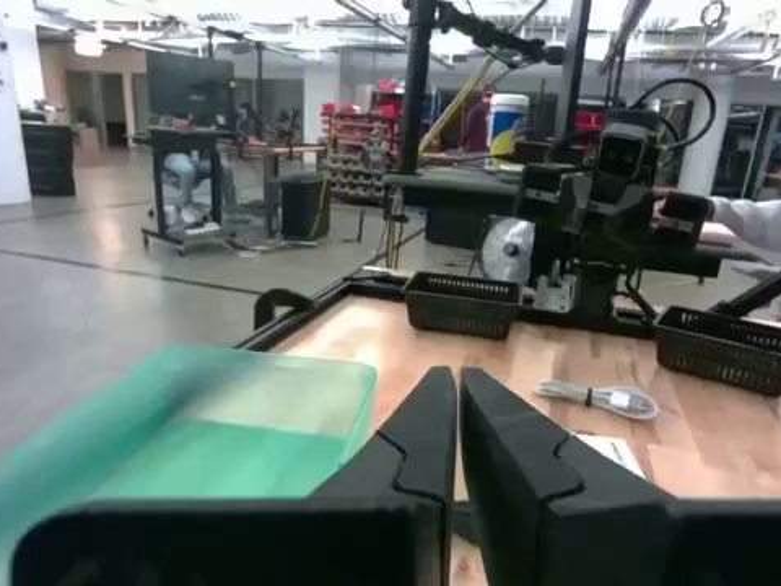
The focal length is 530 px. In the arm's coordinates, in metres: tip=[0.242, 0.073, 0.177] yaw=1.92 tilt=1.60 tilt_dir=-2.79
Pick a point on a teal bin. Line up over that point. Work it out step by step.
Teal bin: at (226, 424)
Spot straight below the gripper: below the image
Gap right in the image ≈ -0.130 m
Gap up in the image ≈ 0.224 m
Image right, in the arm's axes = (cos(yaw), sin(yaw)) = (cos(1.92), sin(1.92)) = (-0.342, 0.940)
Image up, in the arm's axes = (-sin(yaw), cos(yaw)) = (-0.940, -0.342)
Move = gap right * image right + gap up * image up = -0.130 * (-0.342, 0.940) + 0.224 * (-0.940, -0.342) = (-0.166, -0.199) m
Target = tip + move = (0.242, 0.073) + (-0.166, -0.199) = (0.076, -0.126) m
Distance to move = sqrt((-0.166)^2 + (-0.199)^2) = 0.259 m
Already lined up (within 0.02 m)? 0.259 >= 0.02, so no
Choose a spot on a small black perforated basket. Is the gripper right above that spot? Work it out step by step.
Small black perforated basket: at (733, 350)
Spot straight below the gripper: below the image
Gap right in the image ≈ 0.280 m
Gap up in the image ≈ 0.326 m
Image right, in the arm's axes = (cos(yaw), sin(yaw)) = (cos(1.92), sin(1.92)) = (-0.342, 0.940)
Image up, in the arm's axes = (-sin(yaw), cos(yaw)) = (-0.940, -0.342)
Move = gap right * image right + gap up * image up = 0.280 * (-0.342, 0.940) + 0.326 * (-0.940, -0.342) = (-0.402, 0.152) m
Target = tip + move = (0.242, 0.073) + (-0.402, 0.152) = (-0.160, 0.225) m
Distance to move = sqrt((-0.402)^2 + 0.152^2) = 0.430 m
Lined up (within 0.02 m)? 0.430 >= 0.02, so no
